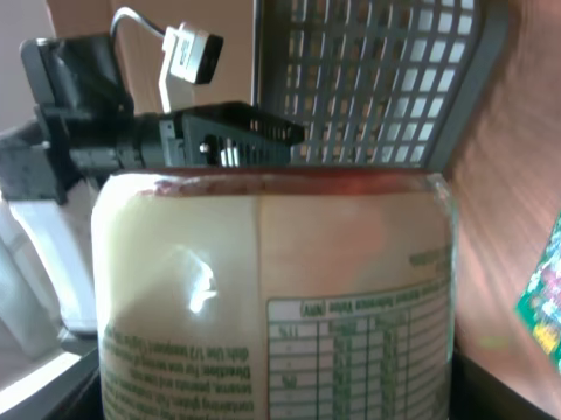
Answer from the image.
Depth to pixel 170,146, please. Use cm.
29.5
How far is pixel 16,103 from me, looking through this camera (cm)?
242.4
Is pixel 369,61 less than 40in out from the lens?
yep
